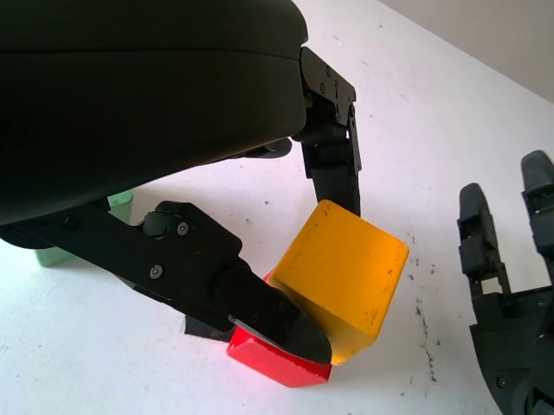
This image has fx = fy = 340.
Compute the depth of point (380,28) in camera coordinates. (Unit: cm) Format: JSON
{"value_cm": 47.5}

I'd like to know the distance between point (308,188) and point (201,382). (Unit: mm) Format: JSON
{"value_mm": 167}

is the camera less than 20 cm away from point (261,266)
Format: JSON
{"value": false}

